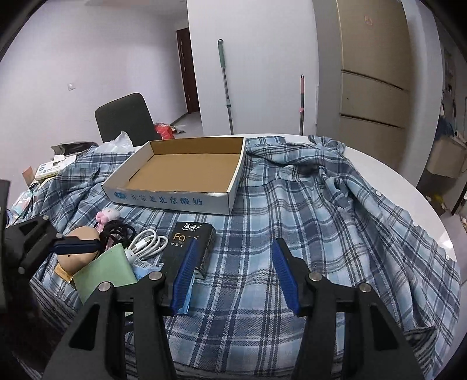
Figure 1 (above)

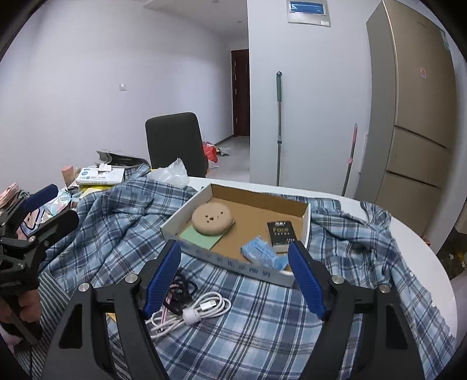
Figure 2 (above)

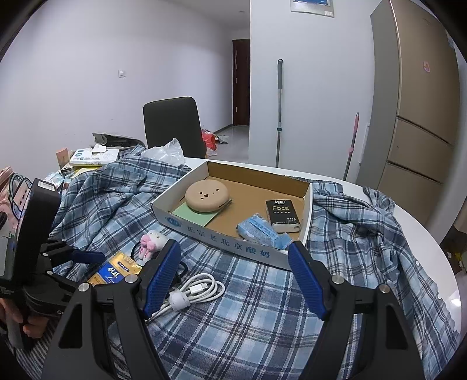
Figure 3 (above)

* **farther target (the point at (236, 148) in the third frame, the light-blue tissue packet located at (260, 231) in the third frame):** The point at (236, 148) in the third frame.
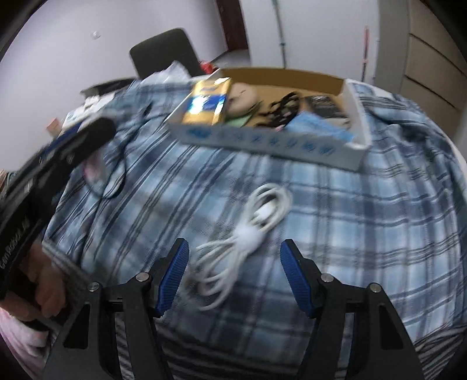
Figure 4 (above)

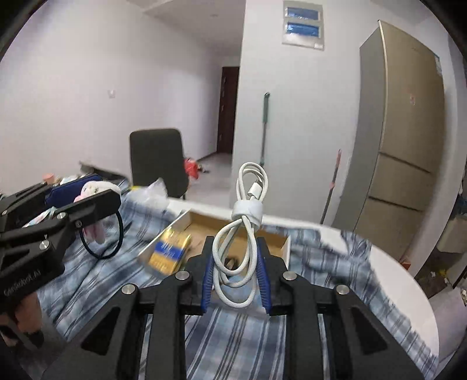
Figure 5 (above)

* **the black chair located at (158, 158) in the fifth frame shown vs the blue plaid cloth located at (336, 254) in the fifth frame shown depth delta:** 74 cm.
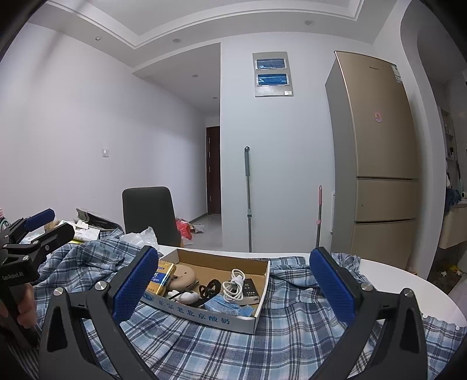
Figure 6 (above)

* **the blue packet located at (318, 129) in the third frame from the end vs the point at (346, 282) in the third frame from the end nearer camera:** The point at (346, 282) in the third frame from the end.
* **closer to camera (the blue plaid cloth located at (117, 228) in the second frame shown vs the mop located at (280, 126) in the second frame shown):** The blue plaid cloth.
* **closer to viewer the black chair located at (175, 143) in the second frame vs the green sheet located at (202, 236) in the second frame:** The green sheet.
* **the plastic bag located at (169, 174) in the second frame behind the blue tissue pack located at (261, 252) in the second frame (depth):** 22 cm.
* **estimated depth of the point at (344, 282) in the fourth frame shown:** 11 cm.
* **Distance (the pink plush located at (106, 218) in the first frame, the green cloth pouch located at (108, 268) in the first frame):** 12 cm.
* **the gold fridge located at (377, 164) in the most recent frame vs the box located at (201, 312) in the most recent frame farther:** The gold fridge.
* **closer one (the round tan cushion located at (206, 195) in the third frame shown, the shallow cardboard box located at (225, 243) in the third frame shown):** The shallow cardboard box.
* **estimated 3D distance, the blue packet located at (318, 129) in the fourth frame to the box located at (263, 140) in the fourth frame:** 6 cm.
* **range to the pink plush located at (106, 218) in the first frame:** 23 cm.
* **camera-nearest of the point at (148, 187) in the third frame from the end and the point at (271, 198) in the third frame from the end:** The point at (271, 198) in the third frame from the end.
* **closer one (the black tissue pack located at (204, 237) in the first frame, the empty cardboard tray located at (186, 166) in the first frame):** The black tissue pack.
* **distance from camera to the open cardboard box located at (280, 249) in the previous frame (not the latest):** 38 cm.
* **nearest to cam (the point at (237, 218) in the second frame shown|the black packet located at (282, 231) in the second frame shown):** The black packet located at (282, 231) in the second frame shown.
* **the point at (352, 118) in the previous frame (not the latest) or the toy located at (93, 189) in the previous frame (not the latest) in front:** The toy located at (93, 189) in the previous frame (not the latest).
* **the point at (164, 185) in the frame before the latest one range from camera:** 117 cm.
